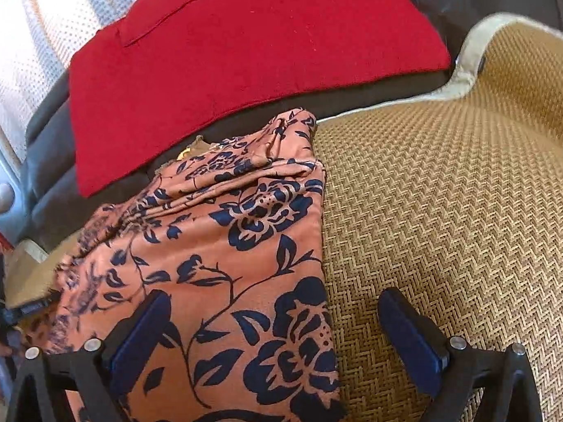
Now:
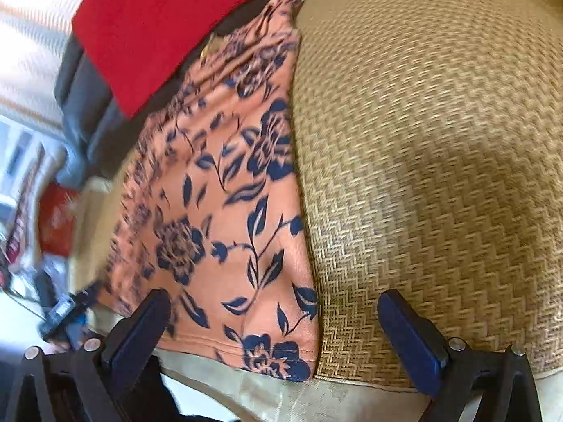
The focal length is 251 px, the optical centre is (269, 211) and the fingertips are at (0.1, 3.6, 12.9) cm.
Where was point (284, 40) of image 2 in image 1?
[306, 174]
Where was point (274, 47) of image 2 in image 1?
[293, 181]
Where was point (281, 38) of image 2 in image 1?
[301, 170]
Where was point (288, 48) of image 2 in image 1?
[314, 189]
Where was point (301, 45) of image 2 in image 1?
[326, 187]
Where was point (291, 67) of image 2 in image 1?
[320, 219]
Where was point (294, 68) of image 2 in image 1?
[321, 222]
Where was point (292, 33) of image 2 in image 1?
[316, 167]
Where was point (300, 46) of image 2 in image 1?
[325, 187]
